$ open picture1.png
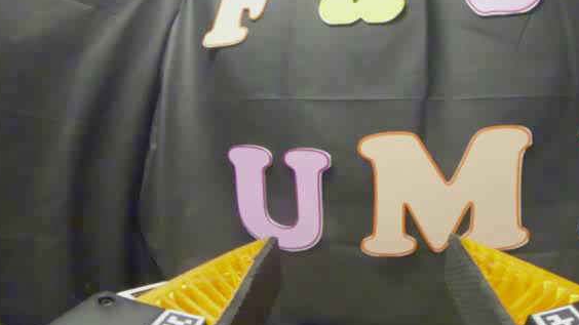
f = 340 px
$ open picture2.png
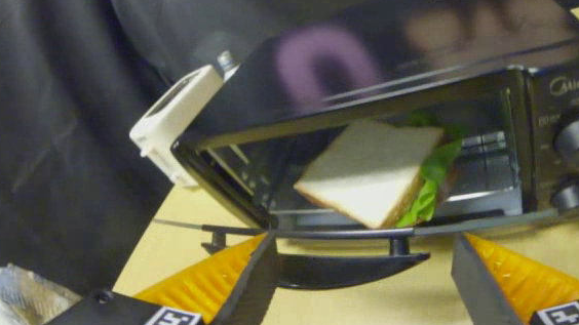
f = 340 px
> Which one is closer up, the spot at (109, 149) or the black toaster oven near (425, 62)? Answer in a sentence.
The black toaster oven near (425, 62) is nearer.
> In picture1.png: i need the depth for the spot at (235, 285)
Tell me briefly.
Close to 4.4 in.
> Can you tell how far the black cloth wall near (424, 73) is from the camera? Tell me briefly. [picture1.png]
25.8 in, roughly.
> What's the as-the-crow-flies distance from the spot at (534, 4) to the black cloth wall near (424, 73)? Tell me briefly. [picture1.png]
Looks like 13.6 in.
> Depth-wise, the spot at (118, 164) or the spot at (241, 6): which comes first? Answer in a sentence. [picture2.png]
It's the spot at (241, 6).
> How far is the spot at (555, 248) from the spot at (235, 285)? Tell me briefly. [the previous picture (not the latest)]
Estimated: 27.3 in.
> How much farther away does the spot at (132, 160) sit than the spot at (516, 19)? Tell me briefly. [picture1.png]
By about 15.3 in.
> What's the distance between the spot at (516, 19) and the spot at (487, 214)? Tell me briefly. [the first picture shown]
Estimated: 20.1 in.
